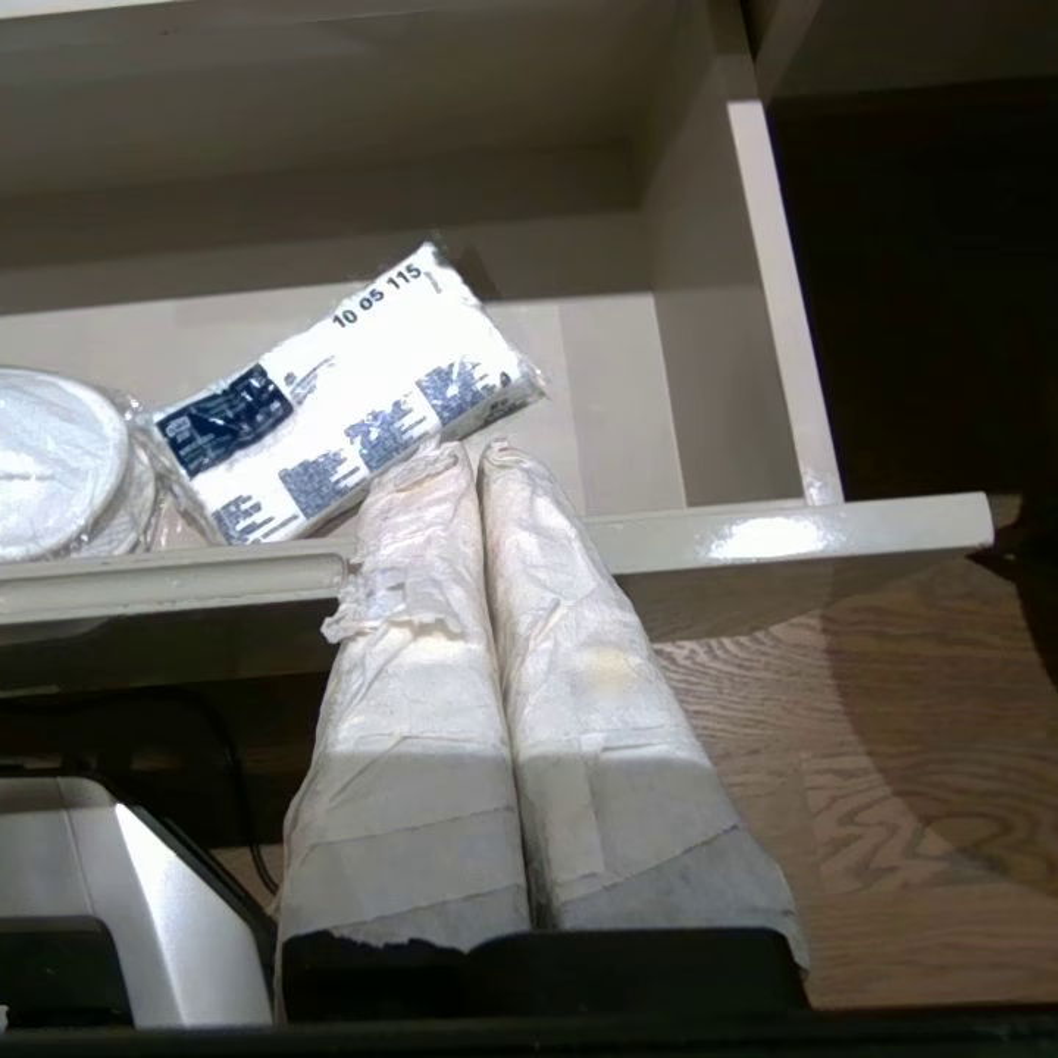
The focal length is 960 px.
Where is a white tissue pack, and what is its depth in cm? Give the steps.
Position in the image: (404, 372)
Endpoints: (192, 502), (487, 317)
Size in pixels = √((487 − 192)² + (502 − 317)²) = 348 px
True size ≈ 18.4 cm
Distance = focal length × true size ÷ size in pixels = 960 × 18.4 ÷ 348 = 50.8 cm
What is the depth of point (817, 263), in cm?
101.1
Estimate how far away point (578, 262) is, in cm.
52.7
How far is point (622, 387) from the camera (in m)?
0.505
